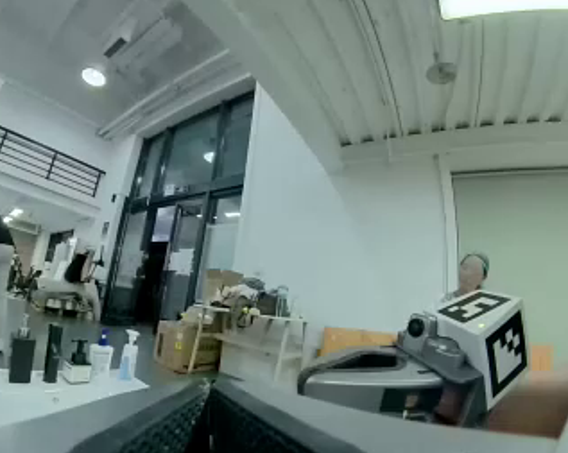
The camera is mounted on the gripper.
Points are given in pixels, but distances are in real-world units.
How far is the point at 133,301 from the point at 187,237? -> 5.4 feet
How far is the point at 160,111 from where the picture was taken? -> 17.0 feet
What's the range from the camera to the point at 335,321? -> 8.4 feet
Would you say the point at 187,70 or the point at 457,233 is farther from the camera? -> the point at 187,70
